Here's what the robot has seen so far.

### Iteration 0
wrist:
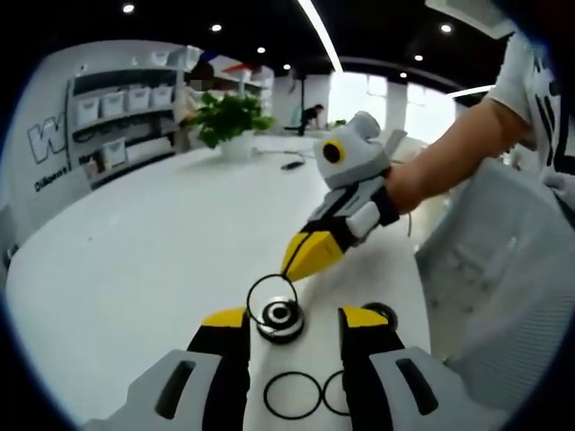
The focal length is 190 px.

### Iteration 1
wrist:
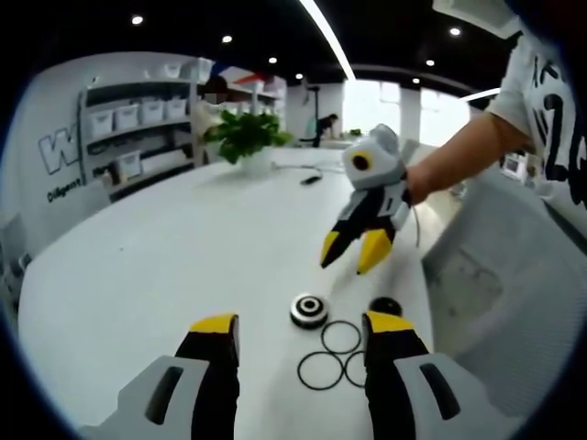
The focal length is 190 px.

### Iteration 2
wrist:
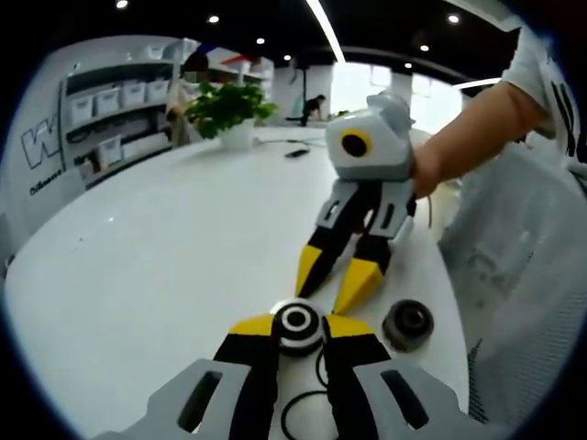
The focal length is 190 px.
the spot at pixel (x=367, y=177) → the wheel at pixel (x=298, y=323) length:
14.2 centimetres
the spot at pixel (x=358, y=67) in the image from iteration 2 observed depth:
347.3 centimetres
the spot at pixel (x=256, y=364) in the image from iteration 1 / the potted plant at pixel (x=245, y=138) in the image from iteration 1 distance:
75.8 centimetres
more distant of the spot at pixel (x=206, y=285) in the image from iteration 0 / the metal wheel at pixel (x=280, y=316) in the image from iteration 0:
the spot at pixel (x=206, y=285) in the image from iteration 0
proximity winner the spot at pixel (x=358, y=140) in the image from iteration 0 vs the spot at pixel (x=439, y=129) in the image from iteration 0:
the spot at pixel (x=358, y=140) in the image from iteration 0
